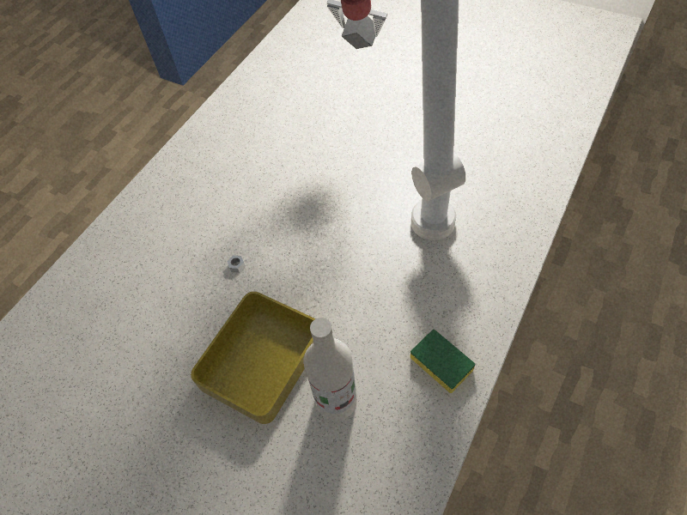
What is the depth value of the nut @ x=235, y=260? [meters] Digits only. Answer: 1.206
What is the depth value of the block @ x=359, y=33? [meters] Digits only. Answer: 1.113
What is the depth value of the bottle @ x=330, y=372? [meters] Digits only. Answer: 0.844
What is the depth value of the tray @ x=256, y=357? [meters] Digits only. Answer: 1.084
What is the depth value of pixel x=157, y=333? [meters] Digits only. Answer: 1.129
